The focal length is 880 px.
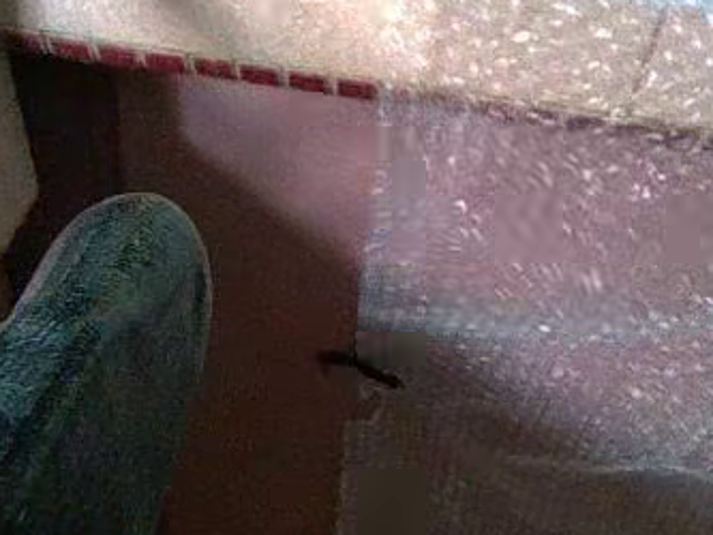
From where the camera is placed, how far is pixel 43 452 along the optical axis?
0.211 ft

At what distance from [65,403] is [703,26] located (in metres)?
0.282

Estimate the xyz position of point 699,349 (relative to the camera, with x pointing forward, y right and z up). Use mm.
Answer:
(455, 185, -45)

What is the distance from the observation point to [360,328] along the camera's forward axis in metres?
0.502

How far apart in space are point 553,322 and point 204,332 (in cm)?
38.4

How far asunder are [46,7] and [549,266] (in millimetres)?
257

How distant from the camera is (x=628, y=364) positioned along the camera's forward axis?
47.6 centimetres

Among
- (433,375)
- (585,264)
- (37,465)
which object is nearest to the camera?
(37,465)

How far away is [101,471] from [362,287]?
40.5 cm

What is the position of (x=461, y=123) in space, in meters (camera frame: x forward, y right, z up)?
(0.371, 0.045, 0.062)

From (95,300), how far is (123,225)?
1.5cm

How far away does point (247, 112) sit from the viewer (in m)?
0.426

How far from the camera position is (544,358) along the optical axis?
48.7cm

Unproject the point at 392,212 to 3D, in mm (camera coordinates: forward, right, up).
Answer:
(432, 18, 27)

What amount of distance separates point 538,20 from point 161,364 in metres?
0.252

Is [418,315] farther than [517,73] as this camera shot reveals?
Yes

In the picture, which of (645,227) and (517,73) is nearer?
(517,73)

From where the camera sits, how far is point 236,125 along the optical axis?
43.3cm

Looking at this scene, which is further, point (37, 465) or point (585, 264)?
point (585, 264)

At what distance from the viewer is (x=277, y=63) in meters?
0.353

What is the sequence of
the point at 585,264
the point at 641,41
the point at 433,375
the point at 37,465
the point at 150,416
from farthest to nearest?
the point at 433,375 > the point at 585,264 > the point at 641,41 > the point at 150,416 > the point at 37,465

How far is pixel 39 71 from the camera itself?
41.6cm

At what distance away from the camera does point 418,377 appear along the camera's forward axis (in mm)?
522
